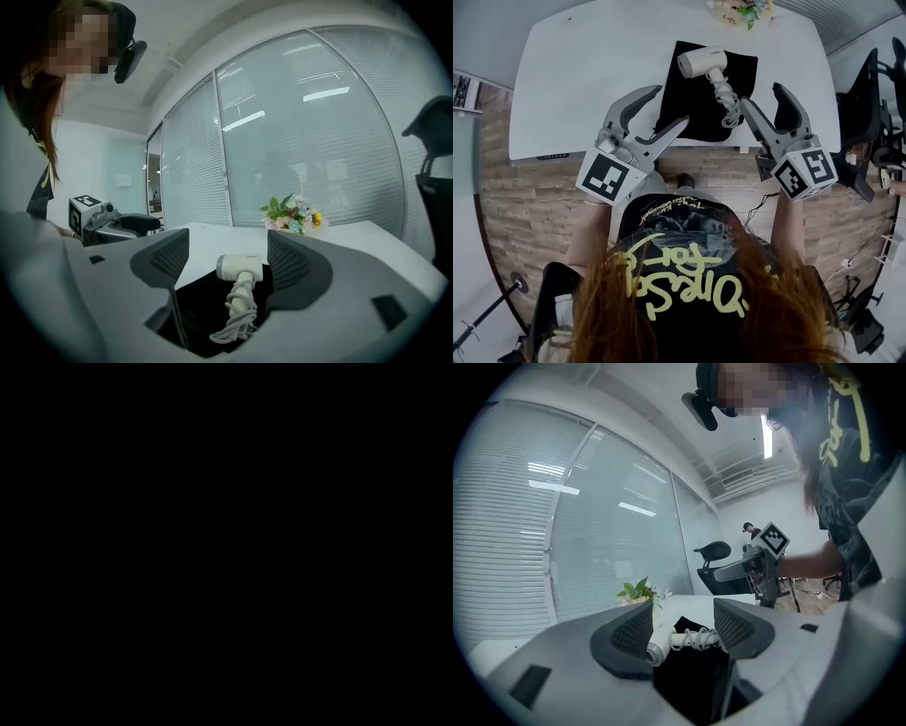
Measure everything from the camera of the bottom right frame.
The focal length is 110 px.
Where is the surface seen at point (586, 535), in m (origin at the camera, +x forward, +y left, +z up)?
(0.448, 0.501, 0.061)

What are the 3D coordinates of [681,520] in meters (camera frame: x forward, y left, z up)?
(1.254, 0.015, 0.308)

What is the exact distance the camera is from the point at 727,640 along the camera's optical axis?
2.56 inches

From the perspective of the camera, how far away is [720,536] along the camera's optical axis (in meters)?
2.666

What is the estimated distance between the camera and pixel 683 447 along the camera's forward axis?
6.225 ft

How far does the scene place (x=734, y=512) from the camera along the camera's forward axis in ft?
9.690

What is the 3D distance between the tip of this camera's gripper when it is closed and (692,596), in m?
0.696

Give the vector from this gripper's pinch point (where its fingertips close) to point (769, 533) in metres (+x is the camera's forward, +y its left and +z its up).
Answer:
(0.078, -0.177, 0.081)

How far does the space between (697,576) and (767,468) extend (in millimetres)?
3348

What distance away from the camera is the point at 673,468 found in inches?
57.87

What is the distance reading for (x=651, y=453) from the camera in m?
1.068

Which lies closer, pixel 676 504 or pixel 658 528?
pixel 658 528

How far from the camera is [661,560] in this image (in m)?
0.851

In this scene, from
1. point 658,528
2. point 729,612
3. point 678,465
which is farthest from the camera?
point 678,465

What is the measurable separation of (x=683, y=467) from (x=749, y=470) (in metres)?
1.729

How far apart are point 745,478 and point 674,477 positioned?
2.101 meters

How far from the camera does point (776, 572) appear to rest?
0.554ft

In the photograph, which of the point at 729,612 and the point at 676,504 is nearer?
the point at 729,612

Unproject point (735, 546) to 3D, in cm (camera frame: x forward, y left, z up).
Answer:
(283.4, -150.6, 0.5)

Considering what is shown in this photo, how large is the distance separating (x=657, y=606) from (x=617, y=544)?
0.425m

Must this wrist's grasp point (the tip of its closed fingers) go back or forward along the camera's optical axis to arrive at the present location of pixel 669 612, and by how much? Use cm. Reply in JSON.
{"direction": "forward", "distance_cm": 39.9}

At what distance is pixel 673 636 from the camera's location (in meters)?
0.222

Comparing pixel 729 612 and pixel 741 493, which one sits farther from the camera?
pixel 741 493

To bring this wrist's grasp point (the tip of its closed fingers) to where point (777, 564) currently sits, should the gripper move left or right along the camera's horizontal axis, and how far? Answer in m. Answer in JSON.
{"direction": "right", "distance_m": 0.180}

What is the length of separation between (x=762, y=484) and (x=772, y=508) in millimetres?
715

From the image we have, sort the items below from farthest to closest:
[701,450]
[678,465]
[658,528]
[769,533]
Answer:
[701,450] > [678,465] > [658,528] > [769,533]

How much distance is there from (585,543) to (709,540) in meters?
1.763
